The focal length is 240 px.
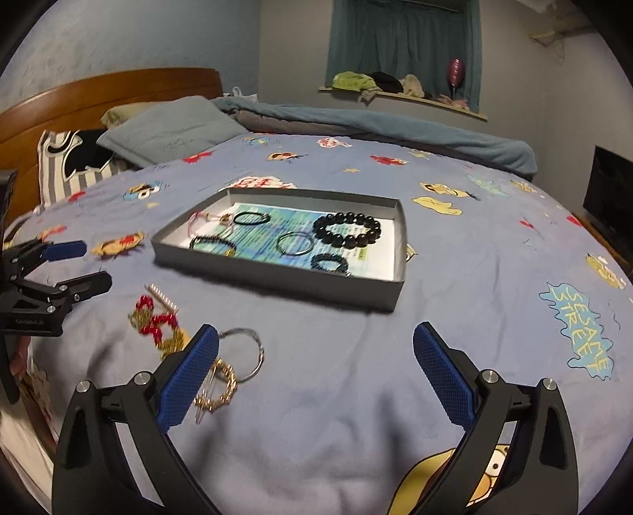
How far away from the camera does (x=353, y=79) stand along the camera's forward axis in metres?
1.753

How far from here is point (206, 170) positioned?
1.942 feet

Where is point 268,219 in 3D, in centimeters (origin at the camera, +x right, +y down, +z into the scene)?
(-6.7, -6.0, 35.3)

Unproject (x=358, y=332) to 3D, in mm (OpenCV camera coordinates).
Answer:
(36, 58, 186)

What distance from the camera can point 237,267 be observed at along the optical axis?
0.735 ft

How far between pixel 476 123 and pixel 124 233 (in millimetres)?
2526

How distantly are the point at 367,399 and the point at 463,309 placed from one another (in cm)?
13.2

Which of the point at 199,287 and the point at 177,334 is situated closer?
the point at 177,334

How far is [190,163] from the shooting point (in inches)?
25.28

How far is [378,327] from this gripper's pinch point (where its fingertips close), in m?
0.082

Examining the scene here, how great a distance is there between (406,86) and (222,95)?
1.688m

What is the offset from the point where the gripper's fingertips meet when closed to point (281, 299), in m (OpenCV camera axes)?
(-0.030, -0.001, 0.089)

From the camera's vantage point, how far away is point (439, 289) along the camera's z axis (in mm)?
224

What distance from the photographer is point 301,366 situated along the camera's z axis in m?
0.162

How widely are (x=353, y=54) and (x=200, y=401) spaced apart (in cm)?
286.9

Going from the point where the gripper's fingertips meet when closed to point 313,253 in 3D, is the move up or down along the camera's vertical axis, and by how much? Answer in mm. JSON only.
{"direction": "up", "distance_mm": 44}

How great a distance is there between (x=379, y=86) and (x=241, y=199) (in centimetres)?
215.3

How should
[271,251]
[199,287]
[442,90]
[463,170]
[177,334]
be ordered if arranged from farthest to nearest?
[442,90], [463,170], [271,251], [199,287], [177,334]

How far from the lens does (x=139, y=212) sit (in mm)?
394

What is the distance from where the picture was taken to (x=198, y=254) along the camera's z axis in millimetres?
232

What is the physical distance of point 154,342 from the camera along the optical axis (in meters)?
0.171

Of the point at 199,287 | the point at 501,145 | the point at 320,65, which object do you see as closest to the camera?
the point at 199,287

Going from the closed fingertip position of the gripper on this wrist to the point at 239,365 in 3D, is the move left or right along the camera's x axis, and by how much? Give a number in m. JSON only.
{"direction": "left", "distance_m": 0.055}

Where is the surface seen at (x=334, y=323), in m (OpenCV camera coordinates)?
(0.017, 0.052, 0.195)

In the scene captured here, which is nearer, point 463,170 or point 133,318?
point 133,318

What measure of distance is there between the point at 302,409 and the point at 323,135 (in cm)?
119.4

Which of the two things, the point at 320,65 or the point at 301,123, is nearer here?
the point at 301,123
